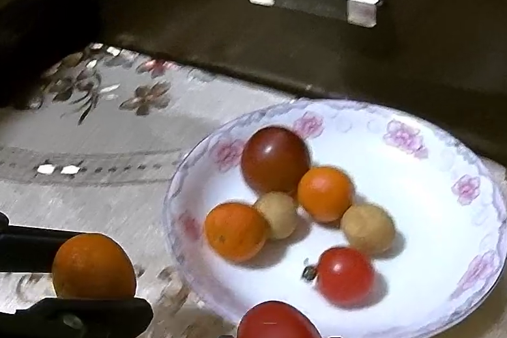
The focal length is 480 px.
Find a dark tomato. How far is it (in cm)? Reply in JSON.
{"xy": [276, 159], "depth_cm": 25.8}
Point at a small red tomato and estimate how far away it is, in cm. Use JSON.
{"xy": [346, 275], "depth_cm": 21.8}
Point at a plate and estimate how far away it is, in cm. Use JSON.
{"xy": [442, 190], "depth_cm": 27.3}
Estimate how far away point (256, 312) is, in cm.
13.8
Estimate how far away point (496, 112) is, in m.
0.284
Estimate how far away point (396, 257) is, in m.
0.250
